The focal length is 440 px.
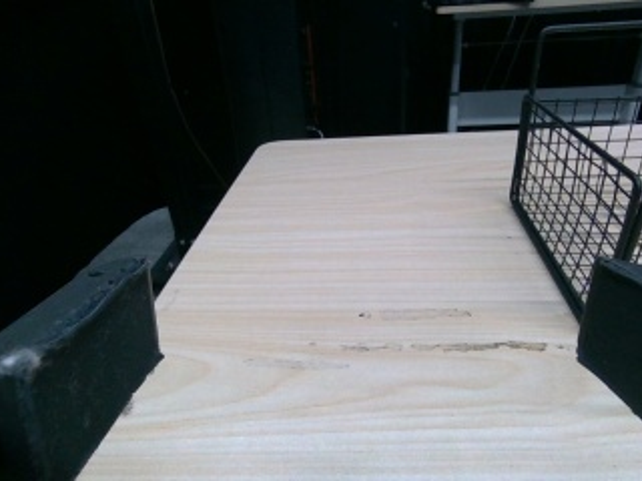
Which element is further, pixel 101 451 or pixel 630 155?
pixel 630 155

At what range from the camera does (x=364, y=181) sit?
38.4 cm

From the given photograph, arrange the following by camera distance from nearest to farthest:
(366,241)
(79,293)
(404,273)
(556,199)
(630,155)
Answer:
(79,293) < (404,273) < (366,241) < (556,199) < (630,155)

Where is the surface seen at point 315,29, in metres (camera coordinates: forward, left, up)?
(1.606, 0.017, 0.783)

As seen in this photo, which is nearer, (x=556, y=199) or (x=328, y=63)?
(x=556, y=199)

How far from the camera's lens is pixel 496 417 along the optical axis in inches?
6.69

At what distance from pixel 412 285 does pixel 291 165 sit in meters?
0.228

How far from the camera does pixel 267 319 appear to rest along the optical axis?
23.5 cm

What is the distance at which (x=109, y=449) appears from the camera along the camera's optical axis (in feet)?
0.568

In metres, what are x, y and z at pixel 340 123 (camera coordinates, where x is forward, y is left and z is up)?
(1.768, -0.079, 0.477)

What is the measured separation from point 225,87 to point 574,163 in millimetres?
1203

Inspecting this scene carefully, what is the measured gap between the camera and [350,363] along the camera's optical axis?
0.662 feet

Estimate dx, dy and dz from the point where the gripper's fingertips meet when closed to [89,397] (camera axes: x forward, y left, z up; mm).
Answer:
(-47, 47, -16)

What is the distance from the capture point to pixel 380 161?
42.6 cm

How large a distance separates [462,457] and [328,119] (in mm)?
1709

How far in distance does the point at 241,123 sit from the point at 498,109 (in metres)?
0.914

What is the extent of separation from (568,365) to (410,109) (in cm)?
165.6

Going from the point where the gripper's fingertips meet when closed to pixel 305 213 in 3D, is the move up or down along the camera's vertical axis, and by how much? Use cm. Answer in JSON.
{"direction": "up", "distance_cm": 2.9}

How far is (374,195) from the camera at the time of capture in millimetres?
358

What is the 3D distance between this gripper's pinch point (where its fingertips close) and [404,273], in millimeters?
152

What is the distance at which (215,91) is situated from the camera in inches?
54.46

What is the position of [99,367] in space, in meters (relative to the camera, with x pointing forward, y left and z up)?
(0.069, 0.035, -0.020)

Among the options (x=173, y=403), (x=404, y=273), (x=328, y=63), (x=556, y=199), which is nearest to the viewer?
(x=173, y=403)

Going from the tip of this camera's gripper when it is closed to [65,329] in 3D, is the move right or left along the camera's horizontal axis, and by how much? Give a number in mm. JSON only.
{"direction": "left", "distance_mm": 48}

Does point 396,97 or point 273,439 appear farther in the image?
point 396,97

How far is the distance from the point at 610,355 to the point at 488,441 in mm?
103

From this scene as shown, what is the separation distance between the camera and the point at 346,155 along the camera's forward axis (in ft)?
1.477
